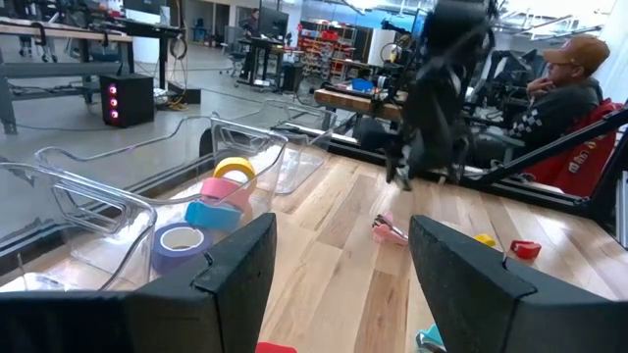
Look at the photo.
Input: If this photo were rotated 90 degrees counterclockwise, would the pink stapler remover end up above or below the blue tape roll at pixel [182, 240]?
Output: above
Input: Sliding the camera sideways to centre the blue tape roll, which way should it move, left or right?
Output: left
